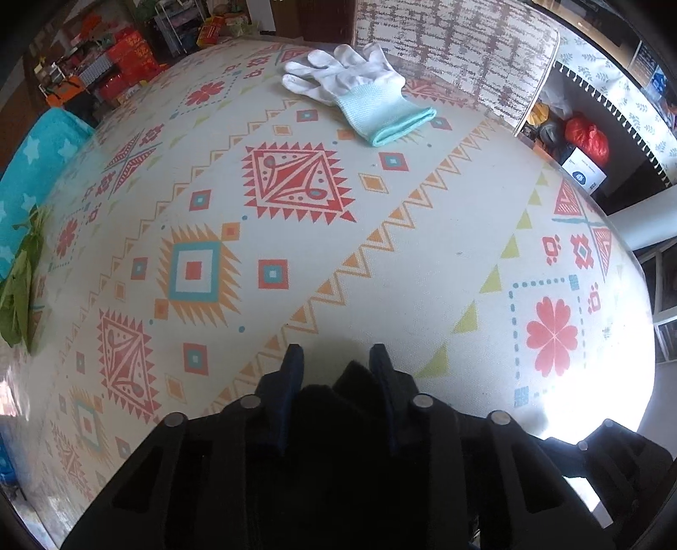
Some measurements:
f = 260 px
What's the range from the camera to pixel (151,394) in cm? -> 13.3
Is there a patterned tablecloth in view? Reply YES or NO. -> YES
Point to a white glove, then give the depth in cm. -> (360,97), 17.5 cm
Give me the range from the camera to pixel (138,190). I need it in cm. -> 18.6
